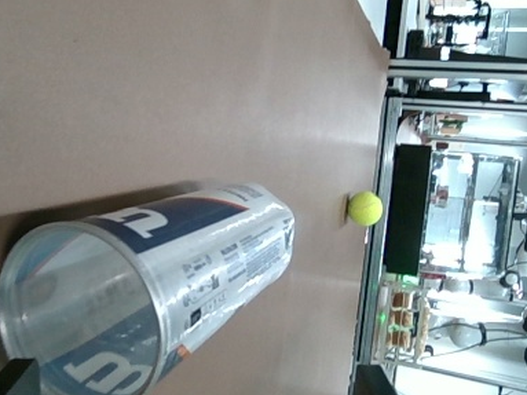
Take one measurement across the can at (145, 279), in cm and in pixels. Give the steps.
True size ≈ 7.4 cm
Opposite edges: (91, 216), (202, 344)
Apparent size = sqrt((202 - 91)^2 + (344 - 216)^2) = 169 px
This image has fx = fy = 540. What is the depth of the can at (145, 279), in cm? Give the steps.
Depth = focal length * true size / apparent size = 540 * 7.4 / 169 = 23.6 cm
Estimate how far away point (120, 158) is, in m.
0.29
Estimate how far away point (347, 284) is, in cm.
118.5
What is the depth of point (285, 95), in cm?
56.6
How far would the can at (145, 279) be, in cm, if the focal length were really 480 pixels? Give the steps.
Depth = focal length * true size / apparent size = 480 * 7.4 / 169 = 21.0 cm
